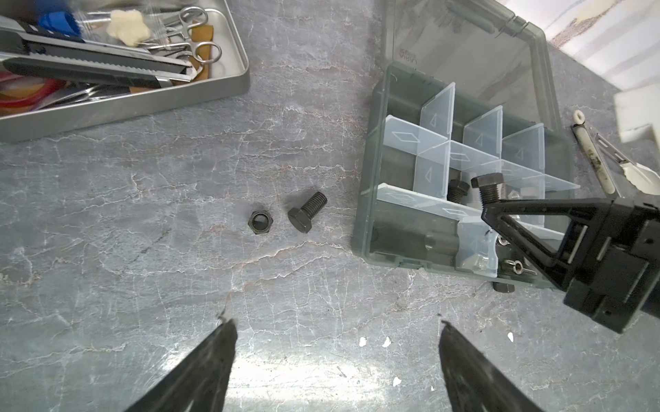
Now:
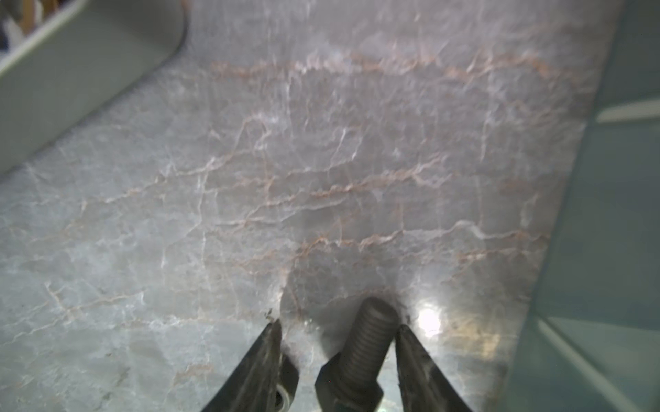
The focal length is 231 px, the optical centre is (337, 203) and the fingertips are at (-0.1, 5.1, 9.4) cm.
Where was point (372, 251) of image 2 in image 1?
[308, 172]
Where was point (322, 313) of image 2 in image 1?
[287, 197]
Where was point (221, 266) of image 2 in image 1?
[244, 173]
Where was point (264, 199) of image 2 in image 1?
[268, 147]
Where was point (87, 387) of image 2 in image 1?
[131, 245]
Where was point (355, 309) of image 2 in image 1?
[300, 195]
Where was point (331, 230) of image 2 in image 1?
[293, 162]
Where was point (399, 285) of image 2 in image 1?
[318, 186]
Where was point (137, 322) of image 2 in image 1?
[187, 199]
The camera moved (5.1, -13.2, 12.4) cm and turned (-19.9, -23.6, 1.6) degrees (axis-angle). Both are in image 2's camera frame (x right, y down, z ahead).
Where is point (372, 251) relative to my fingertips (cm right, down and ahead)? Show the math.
Same point in image 1: (308, 172)
Lens distortion: small
Without the rotation = (308, 172) rotated by (19.9, 23.6, -1.6) degrees = (406, 78)
Disparity in y = 78 - 251 = -173 px
Pixels from centre = 78 - 203 = -125 px
Depth = (focal length * move down - pixels from centre * move ahead) / disparity = (231 * (-13.2) - (-125) * 12.4) / (-173) = (-3049.2 - (-1550)) / (-173) = -1499.2 / (-173) = 8.7 cm
Right of the camera = (x - centre x) * depth / focal length = (372 - 337) * 8.7 / 231 = 1.3 cm
Down from the camera = (y - centre y) * depth / focal length = (251 - 203) * 8.7 / 231 = 1.8 cm
From the fingertips = (right, down, depth) - fingertips = (1.3, 1.8, 8.7) - (-0.1, 5.1, 9.4) = (1.4, -3.3, -0.7) cm
Would the fingertips close on that exact spot? no
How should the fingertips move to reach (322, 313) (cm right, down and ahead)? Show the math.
Same point in image 1: (287, 197)
Lens distortion: small
Without the rotation = (287, 197) rotated by (19.9, 23.6, -1.6) degrees = (383, 112)
Disparity in y = 112 - 313 = -201 px
Pixels from centre = 112 - 203 = -91 px
Depth = (focal length * move down - pixels from centre * move ahead) / disparity = (231 * (-13.2) - (-91) * 12.4) / (-201) = (-3049.2 - (-1128.4)) / (-201) = -1920.8 / (-201) = 9.6 cm
Right of the camera: about -0.6 cm
Down from the camera: about 4.3 cm
From the fingertips = (right, down, depth) - fingertips = (-0.6, 4.3, 9.6) - (-0.1, 5.1, 9.4) = (-0.5, -0.8, 0.2) cm
Would the fingertips close on that exact spot? yes
